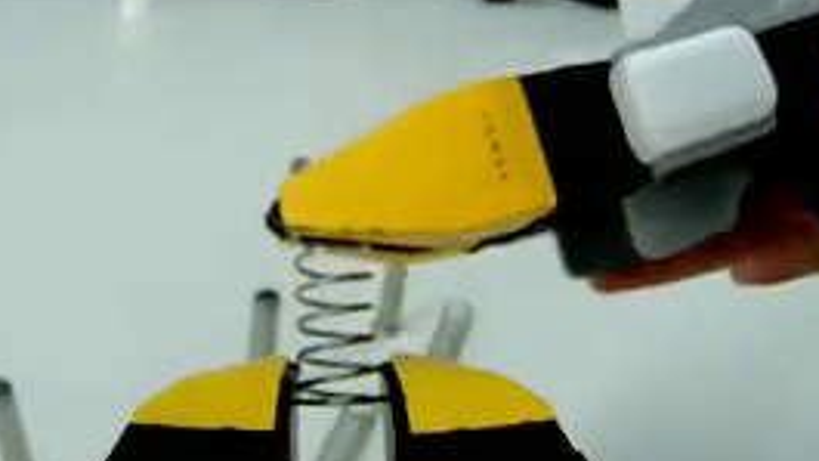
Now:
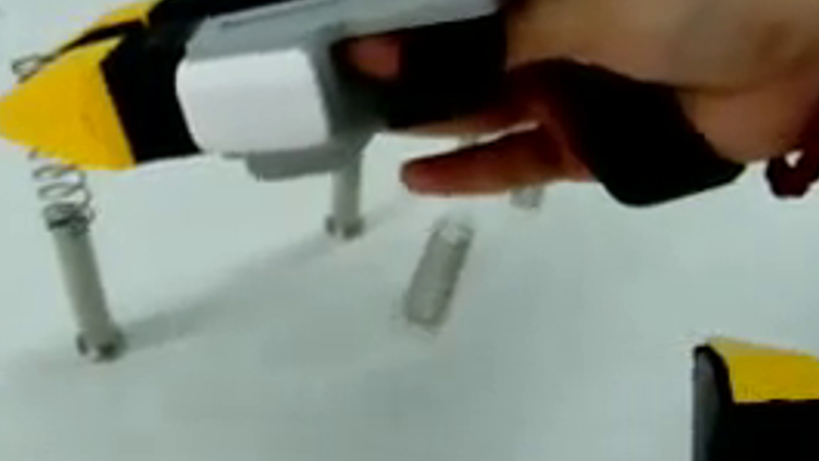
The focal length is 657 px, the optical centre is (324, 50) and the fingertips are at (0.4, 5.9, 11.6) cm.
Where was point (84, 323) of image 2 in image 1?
out of view
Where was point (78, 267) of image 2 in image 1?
[5, 422]
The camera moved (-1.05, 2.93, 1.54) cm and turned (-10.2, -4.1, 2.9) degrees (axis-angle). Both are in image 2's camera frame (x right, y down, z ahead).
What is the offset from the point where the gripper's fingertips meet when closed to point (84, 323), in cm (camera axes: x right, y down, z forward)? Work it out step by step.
Same point in image 1: out of view, so can't triangulate
Depth ≈ 18.9 cm
Right of the camera ≈ -7.7 cm
Down from the camera ≈ 8.8 cm
From the fingertips = (right, down, depth) - fingertips = (-7.7, 8.8, 18.9) - (0.4, 5.9, 11.6) = (-8.1, 2.9, 7.3) cm
Would the fingertips close on that exact spot? no
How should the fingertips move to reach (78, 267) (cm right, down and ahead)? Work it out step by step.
Same point in image 1: (5, 422)
Lens distortion: too large to triangulate
Depth ≈ 18.0 cm
Right of the camera ≈ -7.4 cm
Down from the camera ≈ 6.5 cm
From the fingertips = (right, down, depth) - fingertips = (-7.4, 6.5, 18.0) - (0.4, 5.9, 11.6) = (-7.8, 0.6, 6.4) cm
Would the fingertips close on that exact spot? no
